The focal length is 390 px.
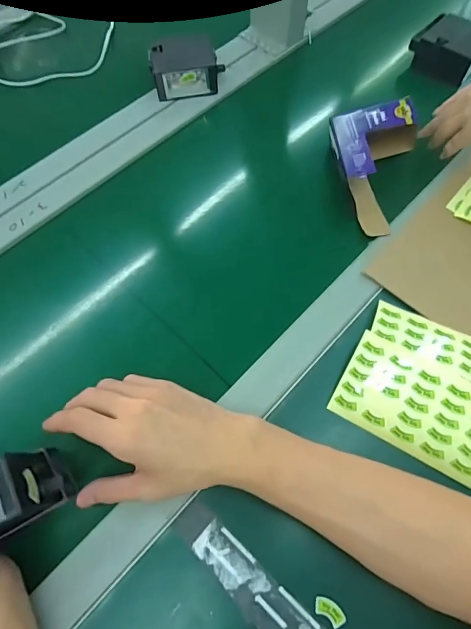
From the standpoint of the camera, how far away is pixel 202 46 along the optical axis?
1.798 feet

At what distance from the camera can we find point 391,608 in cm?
28.9

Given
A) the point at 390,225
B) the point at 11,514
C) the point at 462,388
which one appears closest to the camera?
the point at 11,514

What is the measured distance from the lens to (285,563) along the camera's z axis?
30.6 centimetres

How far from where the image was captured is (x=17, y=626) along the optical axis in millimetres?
259

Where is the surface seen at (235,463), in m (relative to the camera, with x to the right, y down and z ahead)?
(0.000, 0.114, 0.300)

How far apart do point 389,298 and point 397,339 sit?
0.172ft

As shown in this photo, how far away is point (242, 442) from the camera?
0.30 m

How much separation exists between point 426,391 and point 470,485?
8.1 centimetres

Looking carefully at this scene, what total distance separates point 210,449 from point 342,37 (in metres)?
1.77

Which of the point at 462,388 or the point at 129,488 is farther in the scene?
the point at 462,388

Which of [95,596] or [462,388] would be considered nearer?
[95,596]

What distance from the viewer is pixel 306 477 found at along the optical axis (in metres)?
0.29

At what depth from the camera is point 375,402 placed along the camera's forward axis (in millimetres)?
349

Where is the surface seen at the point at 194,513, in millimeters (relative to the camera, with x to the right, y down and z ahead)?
(-35, 166, 326)

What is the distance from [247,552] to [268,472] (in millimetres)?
72

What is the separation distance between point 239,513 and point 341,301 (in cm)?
22.3

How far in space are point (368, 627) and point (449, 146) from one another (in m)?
0.49

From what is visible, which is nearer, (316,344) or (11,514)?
(11,514)

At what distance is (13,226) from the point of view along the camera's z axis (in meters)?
0.46

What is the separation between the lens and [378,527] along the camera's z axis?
268 mm

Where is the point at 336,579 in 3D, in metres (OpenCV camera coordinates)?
(0.077, 0.203, 0.300)

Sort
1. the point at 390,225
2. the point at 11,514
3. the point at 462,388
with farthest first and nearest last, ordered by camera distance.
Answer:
the point at 390,225
the point at 462,388
the point at 11,514
